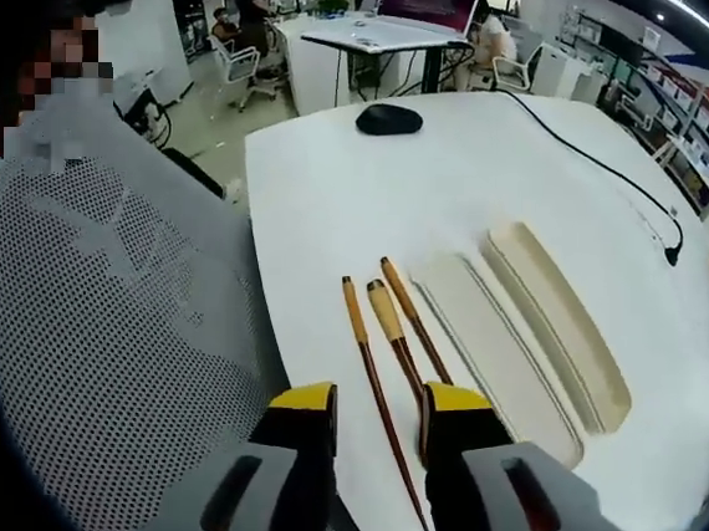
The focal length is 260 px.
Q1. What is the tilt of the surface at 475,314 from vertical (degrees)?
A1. 90

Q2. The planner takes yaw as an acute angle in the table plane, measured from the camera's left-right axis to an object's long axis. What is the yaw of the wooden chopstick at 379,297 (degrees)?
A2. 70

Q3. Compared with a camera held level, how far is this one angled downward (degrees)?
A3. 58

